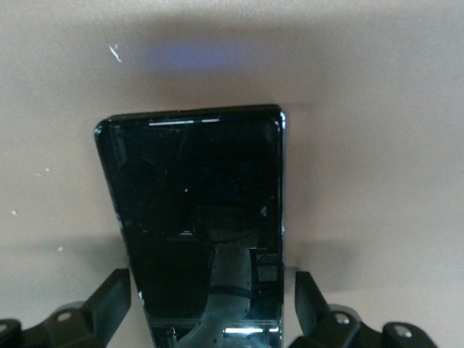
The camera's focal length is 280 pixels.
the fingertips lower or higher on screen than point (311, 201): lower
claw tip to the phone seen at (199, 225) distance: 5.9 cm
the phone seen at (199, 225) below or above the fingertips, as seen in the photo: above
